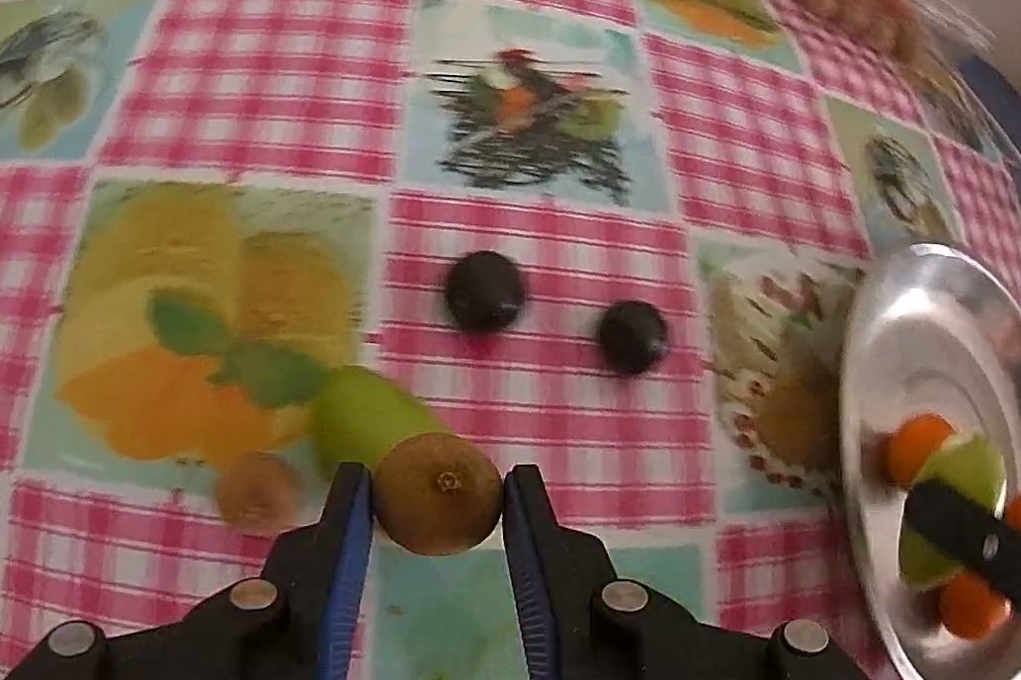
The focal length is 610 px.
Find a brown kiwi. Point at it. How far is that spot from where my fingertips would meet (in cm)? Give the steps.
Where the fingertips would meet: at (430, 478), depth ~ 13.1 cm
Brown kiwi: at (439, 491), depth ~ 11.3 cm
Ahead = object depth - fingertip depth = 11.3 - 13.1 = -1.8 cm
Right of the fingertips ~ 0.2 cm
Down from the fingertips ~ -0.2 cm
Total distance = sqrt(ahead**2 + right**2 + down**2) = sqrt((-1.8)**2 + 0.2**2 + (-0.2)**2) = 1.8 cm
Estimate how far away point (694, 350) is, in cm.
21.6
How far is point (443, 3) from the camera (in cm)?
26.9
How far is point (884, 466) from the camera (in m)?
0.208
